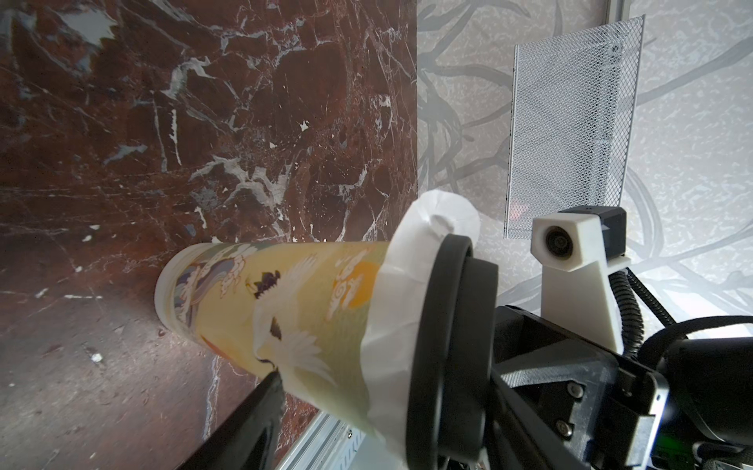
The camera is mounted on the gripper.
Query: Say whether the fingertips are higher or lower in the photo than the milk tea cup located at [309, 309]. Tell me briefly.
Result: In the photo, the fingertips appear lower than the milk tea cup located at [309, 309].
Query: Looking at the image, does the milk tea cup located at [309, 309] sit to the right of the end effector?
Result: No
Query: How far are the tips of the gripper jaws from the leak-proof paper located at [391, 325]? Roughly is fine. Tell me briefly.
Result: roughly 3 cm
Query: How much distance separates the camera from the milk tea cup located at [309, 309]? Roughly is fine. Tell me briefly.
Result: Approximately 10 cm.
